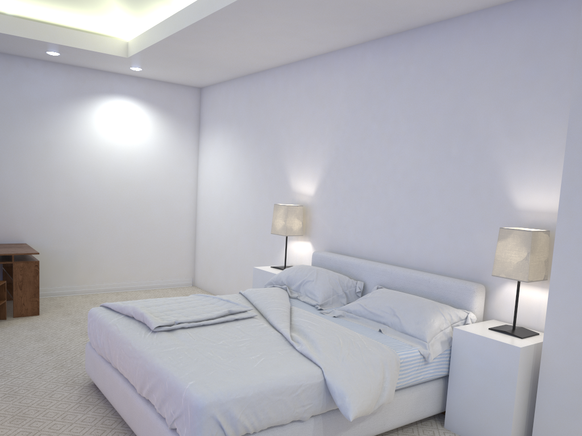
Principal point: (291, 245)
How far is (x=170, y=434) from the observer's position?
2.14m

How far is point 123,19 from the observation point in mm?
4755

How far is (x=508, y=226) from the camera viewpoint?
3.02m

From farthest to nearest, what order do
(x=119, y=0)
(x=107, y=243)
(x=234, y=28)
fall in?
(x=107, y=243)
(x=119, y=0)
(x=234, y=28)

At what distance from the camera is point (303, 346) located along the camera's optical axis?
2.53 meters

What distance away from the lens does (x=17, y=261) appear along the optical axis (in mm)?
4607

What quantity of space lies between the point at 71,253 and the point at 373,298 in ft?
12.4

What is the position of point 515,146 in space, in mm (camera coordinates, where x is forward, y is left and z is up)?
(2969, -1326, 580)

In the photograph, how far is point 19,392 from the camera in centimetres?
309

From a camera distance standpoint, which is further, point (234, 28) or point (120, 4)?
point (120, 4)

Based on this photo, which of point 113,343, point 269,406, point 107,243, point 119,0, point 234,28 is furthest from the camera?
point 107,243

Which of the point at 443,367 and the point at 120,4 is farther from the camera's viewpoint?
the point at 120,4

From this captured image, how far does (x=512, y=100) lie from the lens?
298 cm

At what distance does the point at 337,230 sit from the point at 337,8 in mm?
1731

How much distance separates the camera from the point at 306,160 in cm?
458

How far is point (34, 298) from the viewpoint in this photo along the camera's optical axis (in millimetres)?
4734

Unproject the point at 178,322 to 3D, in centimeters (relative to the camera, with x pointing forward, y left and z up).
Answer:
(281, 63, -43)

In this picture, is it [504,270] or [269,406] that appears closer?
[269,406]

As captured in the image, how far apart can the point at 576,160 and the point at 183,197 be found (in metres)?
4.75

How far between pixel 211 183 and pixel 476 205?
3623 mm

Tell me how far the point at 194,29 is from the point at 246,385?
2.91 m

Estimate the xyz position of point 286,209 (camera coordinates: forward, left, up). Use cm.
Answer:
(441, 4, 31)

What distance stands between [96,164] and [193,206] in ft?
4.20
